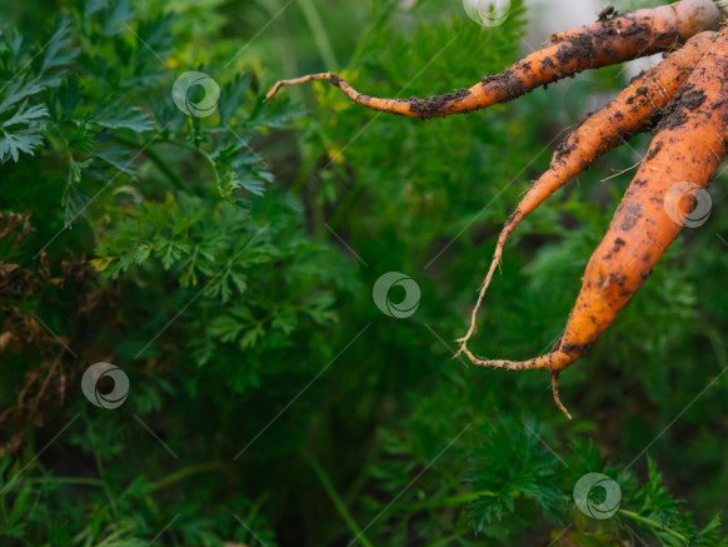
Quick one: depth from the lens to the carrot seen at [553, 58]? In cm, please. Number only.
33.8
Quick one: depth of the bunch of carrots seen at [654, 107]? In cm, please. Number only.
34.2
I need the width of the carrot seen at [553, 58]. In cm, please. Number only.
1.8
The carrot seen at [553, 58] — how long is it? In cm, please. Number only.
19.4
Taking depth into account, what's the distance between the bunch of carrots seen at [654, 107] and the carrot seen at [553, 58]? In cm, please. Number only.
4.8
